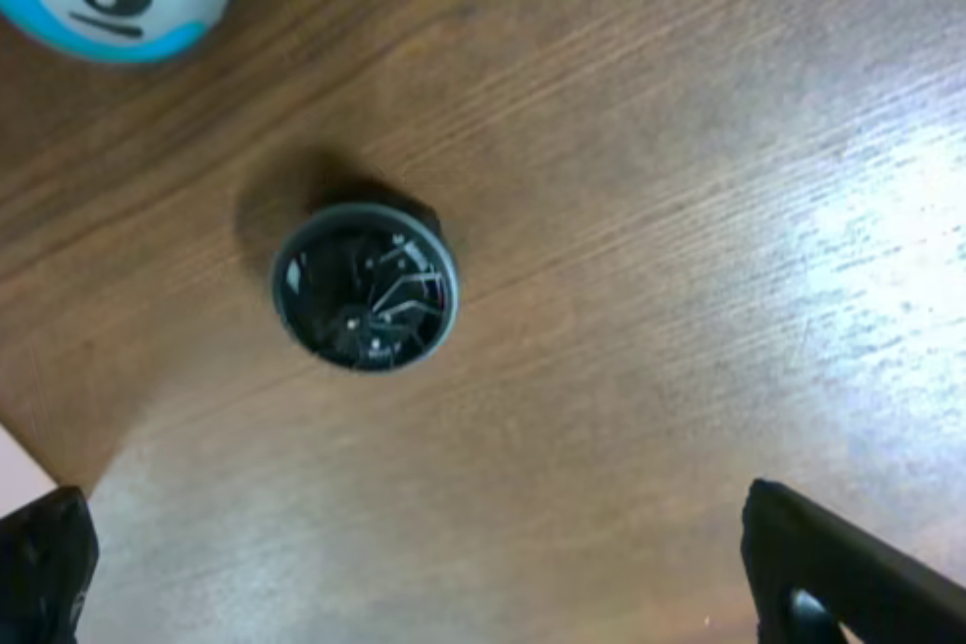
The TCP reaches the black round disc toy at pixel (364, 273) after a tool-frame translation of 1.0 centimetres to the left, 0.3 centimetres up and 8.6 centimetres forward.
